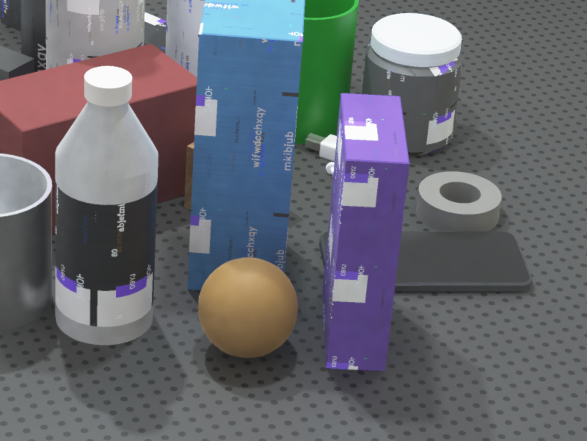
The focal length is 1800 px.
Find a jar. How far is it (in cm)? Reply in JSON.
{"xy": [417, 75], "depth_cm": 141.7}
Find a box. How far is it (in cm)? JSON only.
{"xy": [364, 231], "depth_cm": 114.8}
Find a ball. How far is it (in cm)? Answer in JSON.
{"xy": [247, 307], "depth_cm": 116.7}
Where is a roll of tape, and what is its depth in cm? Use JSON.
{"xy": [458, 202], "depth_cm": 140.1}
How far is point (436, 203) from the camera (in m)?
1.361
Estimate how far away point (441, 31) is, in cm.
144.3
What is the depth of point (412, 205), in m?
1.393
